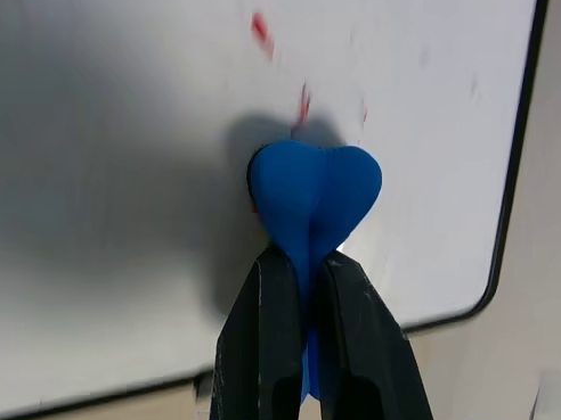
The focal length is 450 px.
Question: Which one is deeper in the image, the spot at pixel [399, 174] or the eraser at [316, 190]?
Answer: The spot at pixel [399, 174] sits farther back.

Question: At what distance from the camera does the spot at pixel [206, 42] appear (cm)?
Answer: Depth: 10.9 cm.

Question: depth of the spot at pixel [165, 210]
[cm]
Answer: I'd say 12.0 cm.

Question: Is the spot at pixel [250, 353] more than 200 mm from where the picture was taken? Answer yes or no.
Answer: no

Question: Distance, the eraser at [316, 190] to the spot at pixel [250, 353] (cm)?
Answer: Best guess: 5.0 cm.

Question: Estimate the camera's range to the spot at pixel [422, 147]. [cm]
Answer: I'd say 14.3 cm.

